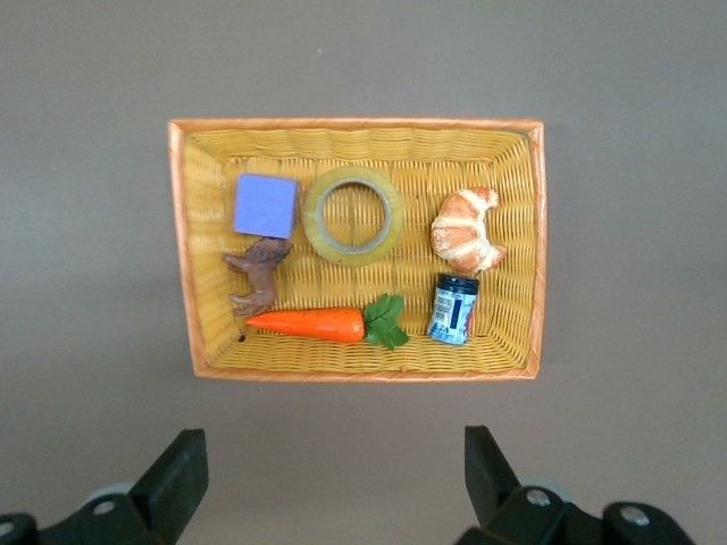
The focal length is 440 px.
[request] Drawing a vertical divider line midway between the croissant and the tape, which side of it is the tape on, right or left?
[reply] Left
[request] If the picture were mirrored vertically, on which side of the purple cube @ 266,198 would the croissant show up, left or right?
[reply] Right
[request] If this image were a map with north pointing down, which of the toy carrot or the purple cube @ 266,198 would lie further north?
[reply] The toy carrot
